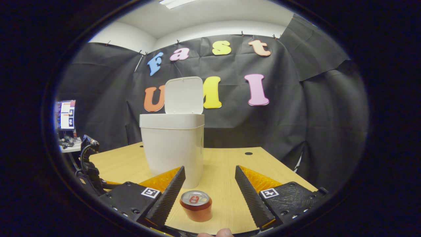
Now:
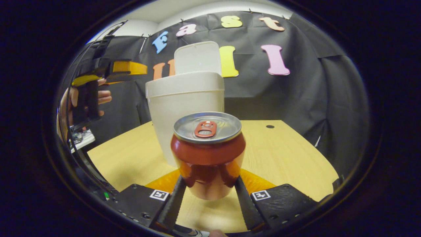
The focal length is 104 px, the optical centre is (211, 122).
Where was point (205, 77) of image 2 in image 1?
[186, 118]
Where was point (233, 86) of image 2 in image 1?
[215, 117]
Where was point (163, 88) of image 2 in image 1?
[154, 122]
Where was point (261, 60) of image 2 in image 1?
[243, 91]
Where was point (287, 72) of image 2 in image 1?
[266, 102]
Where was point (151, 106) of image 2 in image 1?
[143, 134]
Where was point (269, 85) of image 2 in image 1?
[249, 116]
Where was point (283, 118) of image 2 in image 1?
[261, 144]
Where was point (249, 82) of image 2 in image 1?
[230, 113]
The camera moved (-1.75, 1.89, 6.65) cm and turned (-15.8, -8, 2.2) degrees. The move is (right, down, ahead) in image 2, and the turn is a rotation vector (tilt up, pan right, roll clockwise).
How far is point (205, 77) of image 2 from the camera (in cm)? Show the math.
In image 1: (186, 118)
Lens distortion: too large to triangulate
Estimated depth ≈ 19.3 cm
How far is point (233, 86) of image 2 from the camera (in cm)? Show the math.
In image 1: (215, 117)
Lens distortion: too large to triangulate
Estimated depth ≈ 69.3 cm
